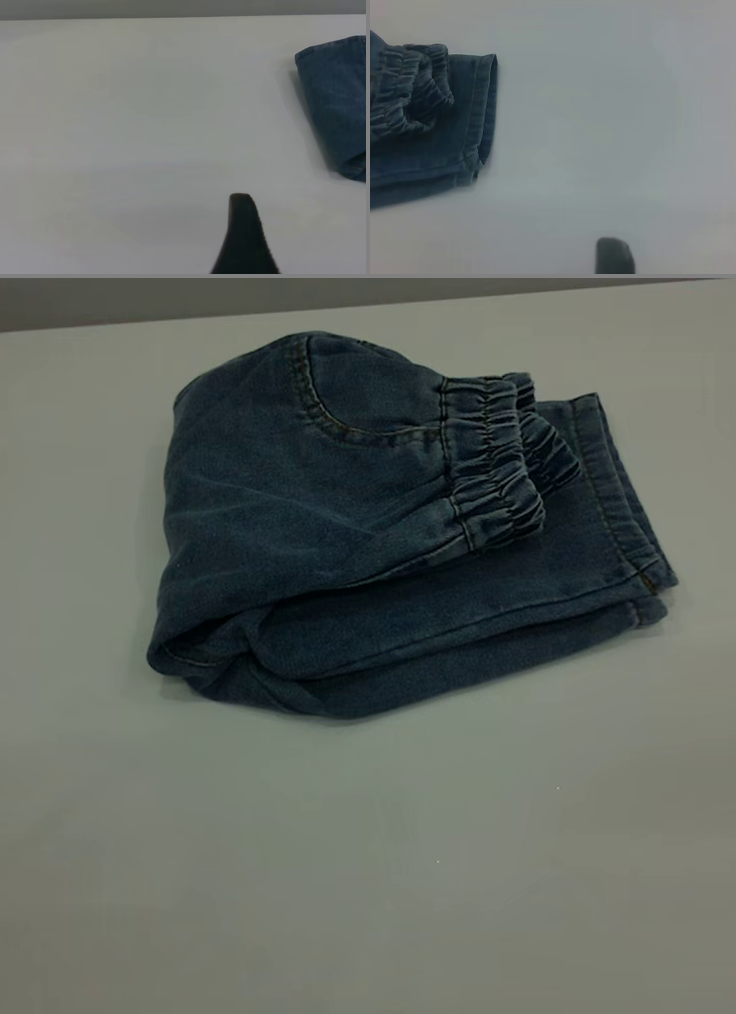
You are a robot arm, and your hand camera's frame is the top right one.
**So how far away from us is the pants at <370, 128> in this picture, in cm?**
49.7

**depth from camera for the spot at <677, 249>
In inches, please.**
19.3

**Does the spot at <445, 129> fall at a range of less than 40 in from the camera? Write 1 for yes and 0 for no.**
1

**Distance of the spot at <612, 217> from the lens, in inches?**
20.1

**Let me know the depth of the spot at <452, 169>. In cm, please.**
51.8

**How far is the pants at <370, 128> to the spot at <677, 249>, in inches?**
12.9

